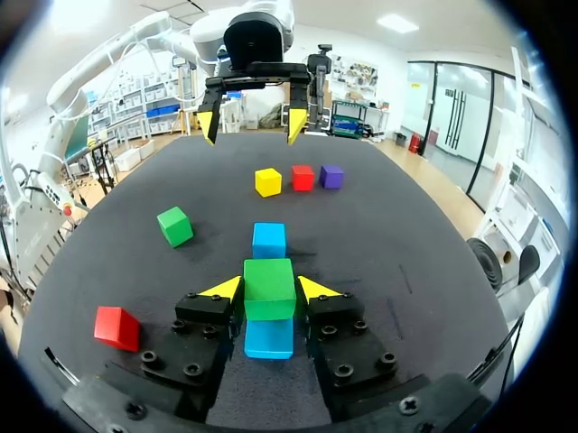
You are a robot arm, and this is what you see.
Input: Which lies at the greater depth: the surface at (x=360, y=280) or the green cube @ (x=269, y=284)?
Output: the surface at (x=360, y=280)
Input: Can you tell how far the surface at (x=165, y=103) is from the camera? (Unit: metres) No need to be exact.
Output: about 3.46 m
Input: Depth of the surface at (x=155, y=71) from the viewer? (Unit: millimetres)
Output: about 2857 mm
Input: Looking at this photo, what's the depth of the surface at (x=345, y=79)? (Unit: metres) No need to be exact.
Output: about 3.30 m
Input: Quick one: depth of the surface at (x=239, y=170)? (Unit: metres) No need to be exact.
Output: about 0.35 m
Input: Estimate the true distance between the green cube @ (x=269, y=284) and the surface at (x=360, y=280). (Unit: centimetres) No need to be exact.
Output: about 11 cm
